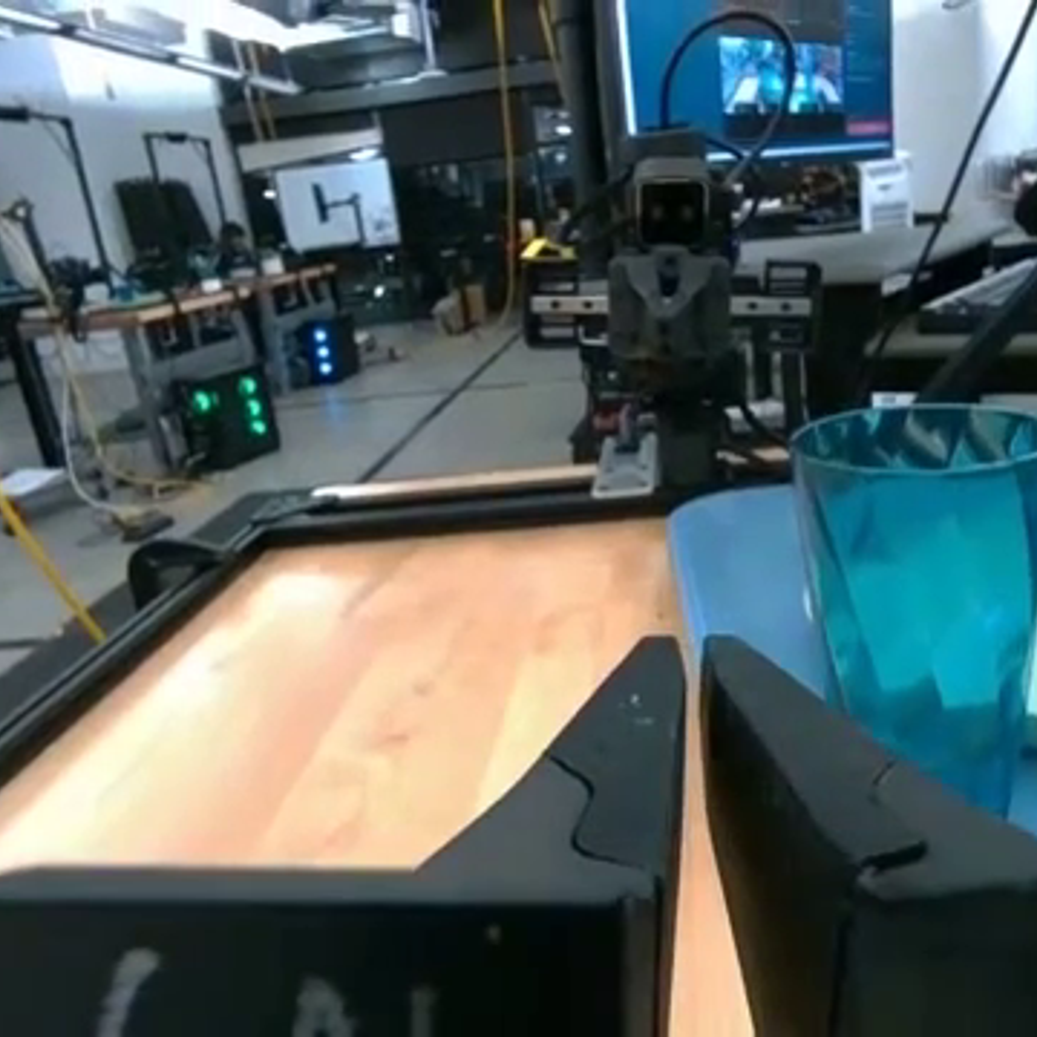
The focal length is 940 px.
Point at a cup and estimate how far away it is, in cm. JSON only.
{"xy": [926, 479], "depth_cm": 28.3}
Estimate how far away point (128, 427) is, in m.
4.257
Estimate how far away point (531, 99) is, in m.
5.168
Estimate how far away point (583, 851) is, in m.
0.061
